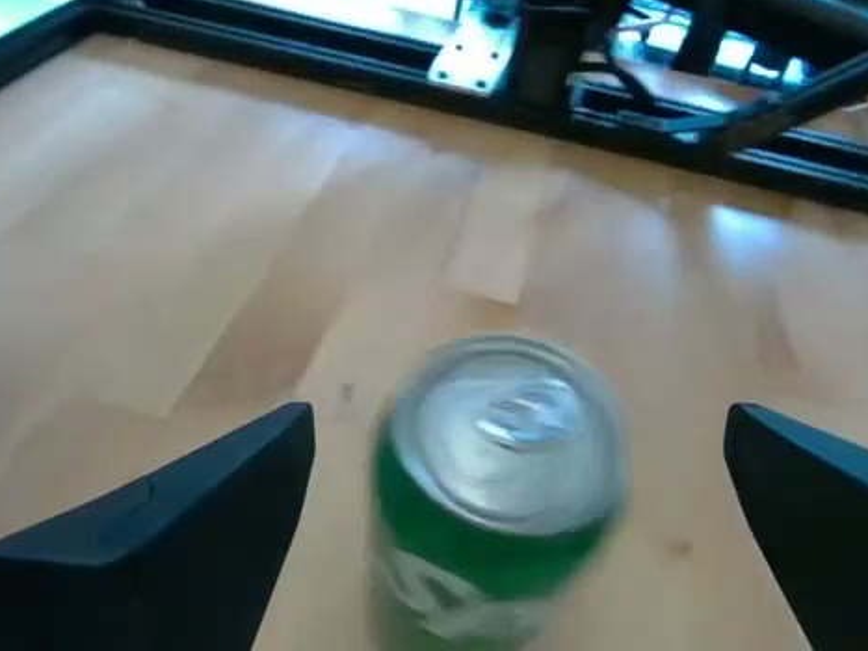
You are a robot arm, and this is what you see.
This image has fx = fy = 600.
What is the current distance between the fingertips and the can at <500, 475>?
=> 3.4 cm.
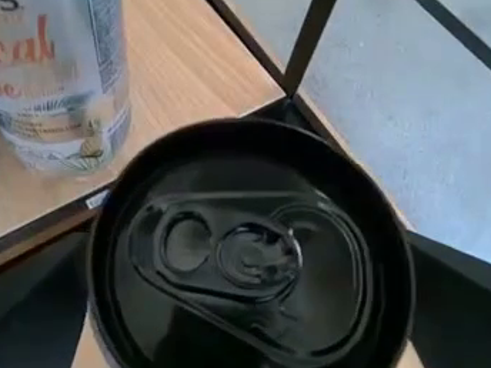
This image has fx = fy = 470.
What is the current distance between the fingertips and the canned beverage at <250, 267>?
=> 1.2 cm.
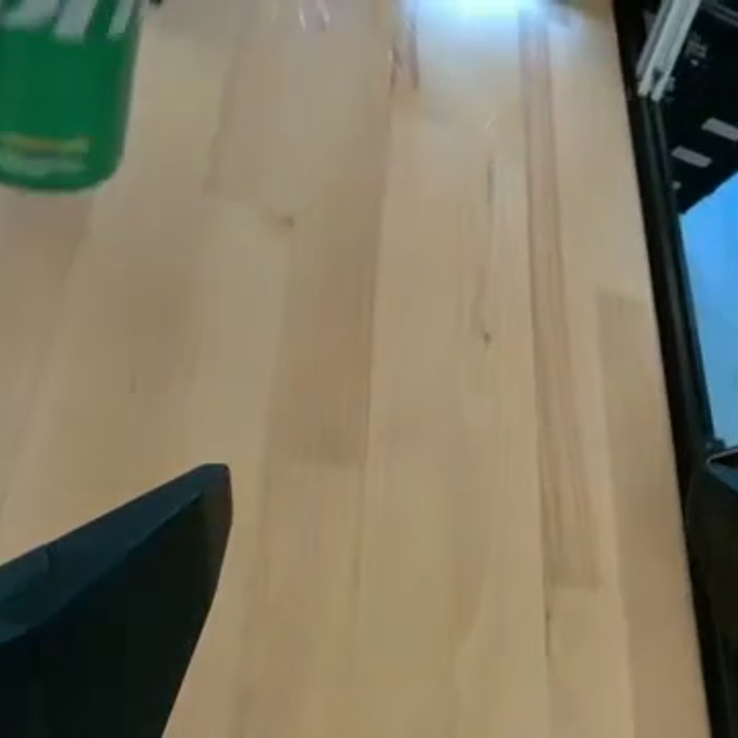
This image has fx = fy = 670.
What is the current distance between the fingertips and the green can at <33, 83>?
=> 20.8 cm.
